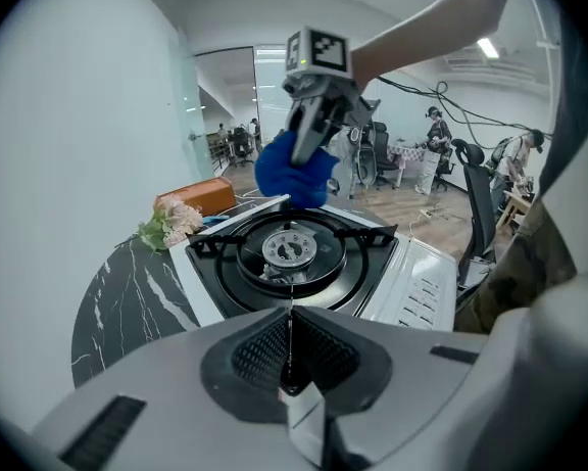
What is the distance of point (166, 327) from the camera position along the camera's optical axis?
0.17 m

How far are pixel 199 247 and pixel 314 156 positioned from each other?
8.37 inches

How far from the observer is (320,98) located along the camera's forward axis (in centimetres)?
15.4

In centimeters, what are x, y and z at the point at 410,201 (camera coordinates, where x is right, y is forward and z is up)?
(199.8, 225.5, 55.6)

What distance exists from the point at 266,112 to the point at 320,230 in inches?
110.10

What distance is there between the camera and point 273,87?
6.139 feet

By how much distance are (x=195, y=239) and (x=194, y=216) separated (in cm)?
21.0

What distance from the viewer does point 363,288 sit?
0.453ft

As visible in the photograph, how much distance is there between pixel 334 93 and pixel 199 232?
0.41m

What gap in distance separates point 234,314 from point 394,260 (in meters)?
0.18

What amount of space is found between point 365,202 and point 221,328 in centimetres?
249.5

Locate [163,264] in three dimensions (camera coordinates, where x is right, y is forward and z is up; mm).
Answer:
(-286, 277, -66)

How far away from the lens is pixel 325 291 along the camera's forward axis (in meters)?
0.14

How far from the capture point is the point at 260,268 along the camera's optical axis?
6.64 inches

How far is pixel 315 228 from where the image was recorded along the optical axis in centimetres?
22.0

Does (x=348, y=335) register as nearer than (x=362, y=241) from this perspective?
Yes

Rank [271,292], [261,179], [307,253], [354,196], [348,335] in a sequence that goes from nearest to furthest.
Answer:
[348,335]
[271,292]
[307,253]
[261,179]
[354,196]

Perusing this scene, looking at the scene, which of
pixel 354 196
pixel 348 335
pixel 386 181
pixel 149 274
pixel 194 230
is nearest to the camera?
pixel 348 335

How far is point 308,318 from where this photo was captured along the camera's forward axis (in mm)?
90

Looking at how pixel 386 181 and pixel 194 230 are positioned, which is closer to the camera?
pixel 194 230

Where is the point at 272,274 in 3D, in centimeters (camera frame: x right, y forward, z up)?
(-2.3, 16.2, -4.2)

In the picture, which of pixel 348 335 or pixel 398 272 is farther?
pixel 398 272

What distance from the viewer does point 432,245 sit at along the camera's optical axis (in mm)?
1396
